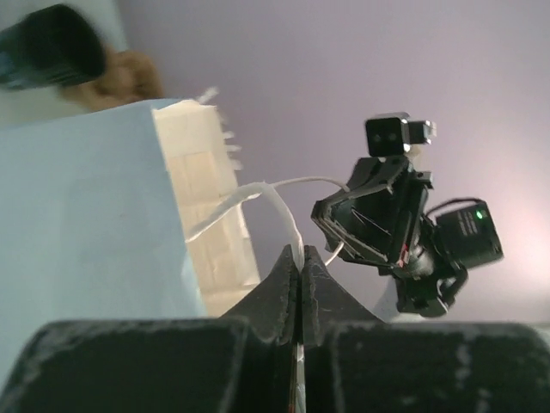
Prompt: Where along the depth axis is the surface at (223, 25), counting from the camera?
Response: Roughly 794 mm.

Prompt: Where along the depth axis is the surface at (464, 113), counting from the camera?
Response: Roughly 716 mm.

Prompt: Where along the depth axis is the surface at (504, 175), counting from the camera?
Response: Roughly 722 mm.

